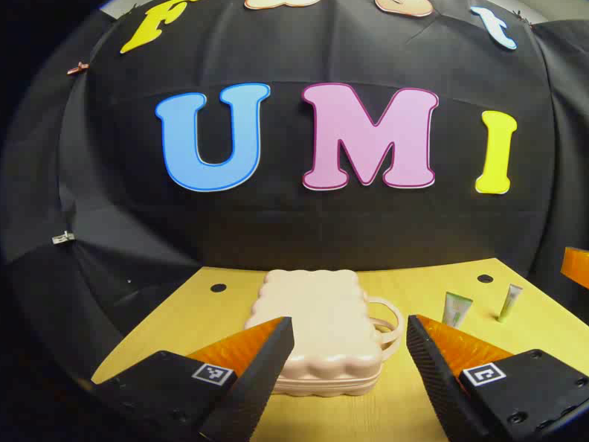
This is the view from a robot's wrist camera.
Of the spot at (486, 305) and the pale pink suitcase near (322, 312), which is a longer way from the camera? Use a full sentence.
When the spot at (486, 305) and the pale pink suitcase near (322, 312) are compared by camera distance, the farther is the spot at (486, 305).
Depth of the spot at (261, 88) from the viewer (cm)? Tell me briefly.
The depth of the spot at (261, 88) is 51.0 cm.
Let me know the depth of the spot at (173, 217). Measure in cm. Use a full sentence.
Seen from the camera, the spot at (173, 217) lies at a depth of 70.0 cm.
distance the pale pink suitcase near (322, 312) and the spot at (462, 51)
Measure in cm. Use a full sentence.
Between the pale pink suitcase near (322, 312) and the spot at (462, 51), the distance is 85.5 cm.
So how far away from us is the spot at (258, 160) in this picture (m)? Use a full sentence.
Along the camera's viewing axis, the spot at (258, 160) is 0.589 m out.
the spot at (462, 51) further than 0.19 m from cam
yes
